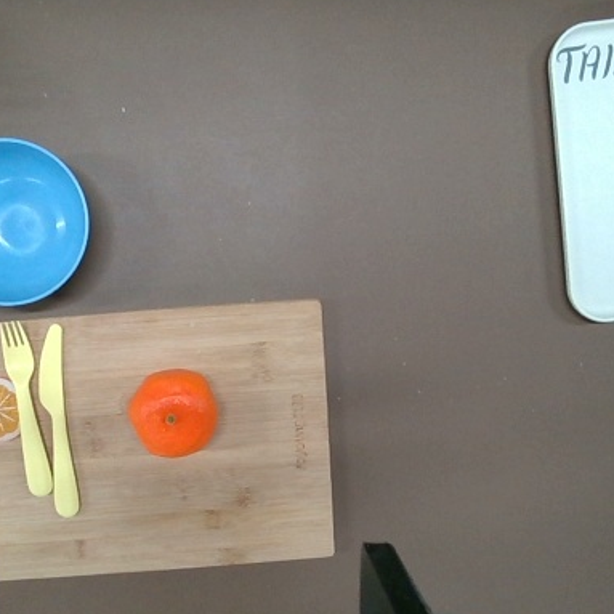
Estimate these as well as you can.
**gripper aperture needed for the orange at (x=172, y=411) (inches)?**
2.7

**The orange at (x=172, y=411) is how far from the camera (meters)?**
0.494

